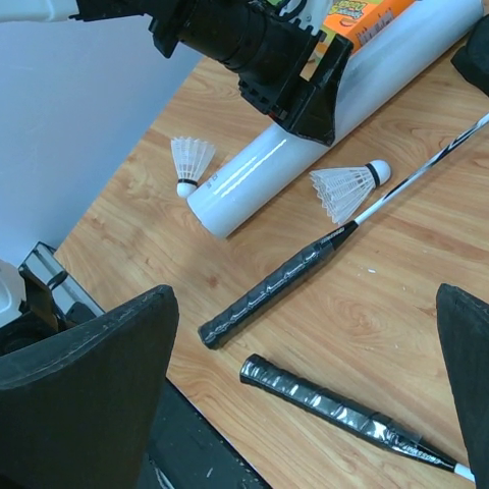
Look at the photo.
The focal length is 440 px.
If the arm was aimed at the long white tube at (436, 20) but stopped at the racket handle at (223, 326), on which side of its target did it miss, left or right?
left
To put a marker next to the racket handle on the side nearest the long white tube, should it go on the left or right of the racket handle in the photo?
right
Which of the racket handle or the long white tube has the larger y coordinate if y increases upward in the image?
the long white tube
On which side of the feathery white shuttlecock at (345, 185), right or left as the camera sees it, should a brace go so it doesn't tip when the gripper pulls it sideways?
left
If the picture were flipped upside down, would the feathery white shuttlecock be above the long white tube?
yes
